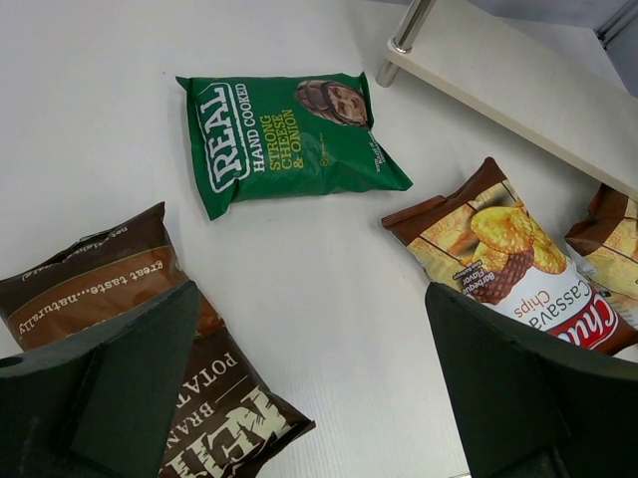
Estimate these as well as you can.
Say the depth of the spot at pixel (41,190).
Maybe 399 millimeters.
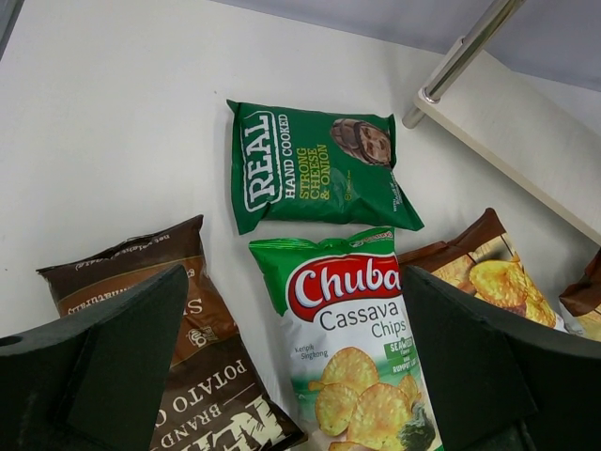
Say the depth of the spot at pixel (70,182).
Maybe 422 millimeters.
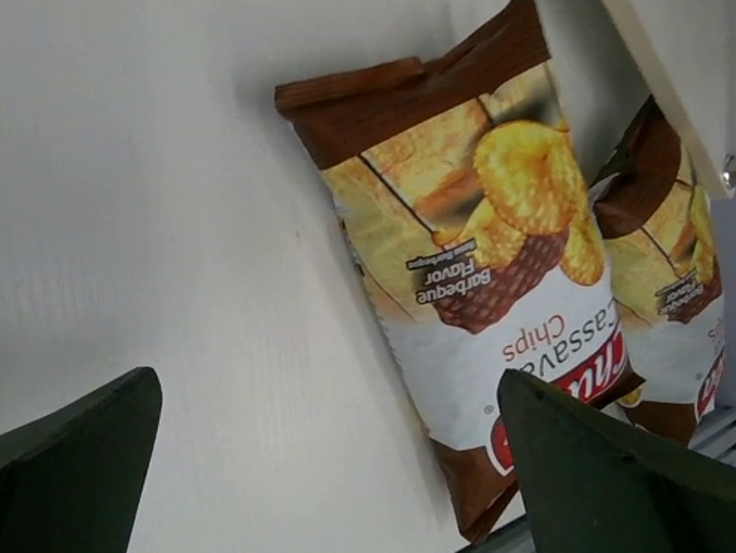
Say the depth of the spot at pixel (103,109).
Maybe 240 millimeters.
